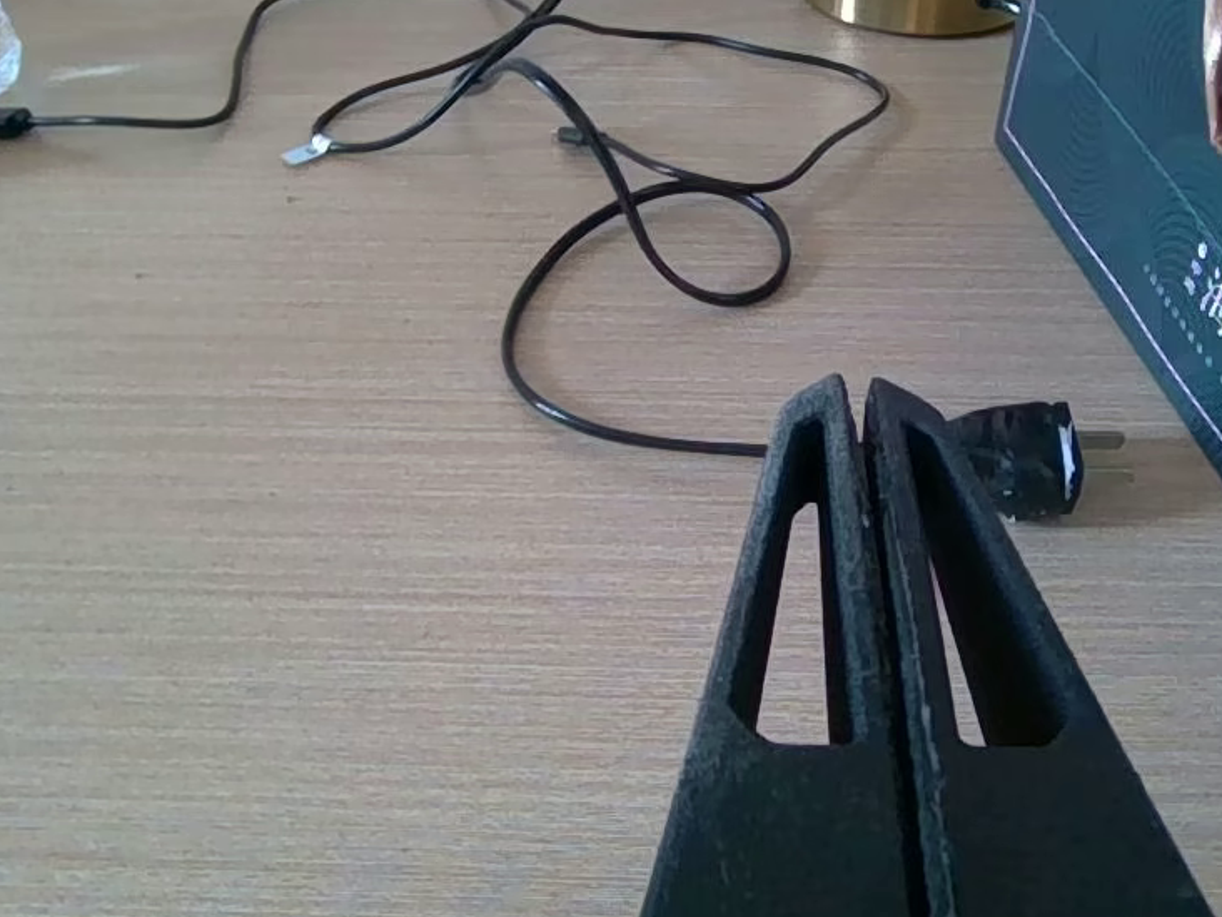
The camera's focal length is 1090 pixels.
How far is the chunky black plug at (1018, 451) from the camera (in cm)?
28.9
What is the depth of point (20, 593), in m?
0.277
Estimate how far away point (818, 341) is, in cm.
34.0
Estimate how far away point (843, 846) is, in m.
0.073
